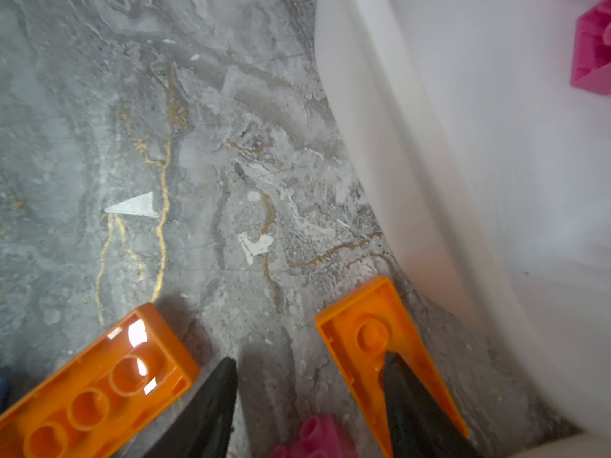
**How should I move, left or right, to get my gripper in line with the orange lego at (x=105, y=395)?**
Left.

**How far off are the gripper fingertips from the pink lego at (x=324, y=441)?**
2.7cm.

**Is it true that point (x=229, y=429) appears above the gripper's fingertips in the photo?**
No.

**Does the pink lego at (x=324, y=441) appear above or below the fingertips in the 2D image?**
Below.

